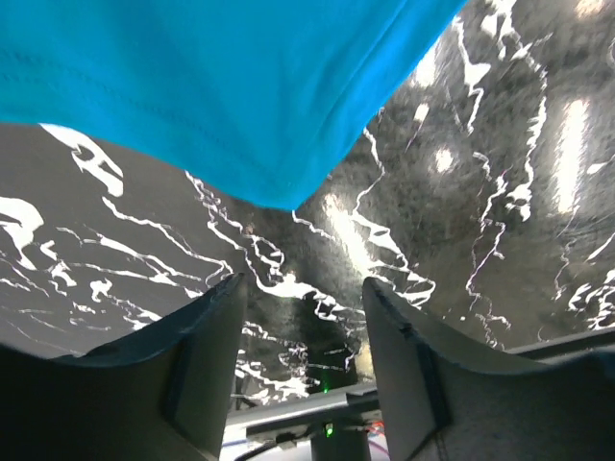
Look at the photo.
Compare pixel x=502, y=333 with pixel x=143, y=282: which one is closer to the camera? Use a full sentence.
Between pixel x=502, y=333 and pixel x=143, y=282, the one more in the foreground is pixel x=143, y=282.
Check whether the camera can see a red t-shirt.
No
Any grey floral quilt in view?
No
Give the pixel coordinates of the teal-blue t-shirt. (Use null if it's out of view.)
x=240, y=86
